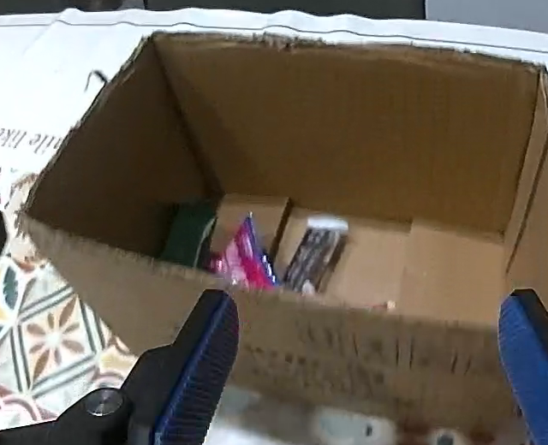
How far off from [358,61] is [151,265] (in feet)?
0.486

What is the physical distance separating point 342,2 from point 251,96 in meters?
0.341

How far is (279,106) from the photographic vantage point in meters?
0.305

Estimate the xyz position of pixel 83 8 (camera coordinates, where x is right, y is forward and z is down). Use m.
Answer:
(-0.887, 2.122, -0.912)

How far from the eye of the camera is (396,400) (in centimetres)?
23.9

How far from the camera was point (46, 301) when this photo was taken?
0.380 metres

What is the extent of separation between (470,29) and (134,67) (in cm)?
38.4

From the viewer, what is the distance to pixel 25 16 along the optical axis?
2.374 ft

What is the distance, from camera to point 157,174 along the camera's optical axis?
33.1 cm

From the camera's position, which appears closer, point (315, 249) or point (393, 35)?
point (315, 249)

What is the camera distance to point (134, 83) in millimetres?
290

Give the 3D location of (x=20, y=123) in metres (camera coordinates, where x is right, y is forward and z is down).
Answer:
(-0.287, 0.536, -0.100)

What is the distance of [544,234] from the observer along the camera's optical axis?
0.210m

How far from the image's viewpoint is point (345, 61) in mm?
263

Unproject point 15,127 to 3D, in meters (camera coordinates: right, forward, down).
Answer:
(-0.292, 0.534, -0.095)

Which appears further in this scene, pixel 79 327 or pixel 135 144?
pixel 79 327

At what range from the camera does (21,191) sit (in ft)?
1.521

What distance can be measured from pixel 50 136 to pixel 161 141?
0.808 feet

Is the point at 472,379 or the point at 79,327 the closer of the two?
the point at 472,379

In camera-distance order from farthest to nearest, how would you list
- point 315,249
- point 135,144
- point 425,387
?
point 315,249 → point 135,144 → point 425,387

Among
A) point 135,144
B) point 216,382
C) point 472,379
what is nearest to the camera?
point 216,382

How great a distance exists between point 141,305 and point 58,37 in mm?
555

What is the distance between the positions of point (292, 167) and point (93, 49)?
1.297ft
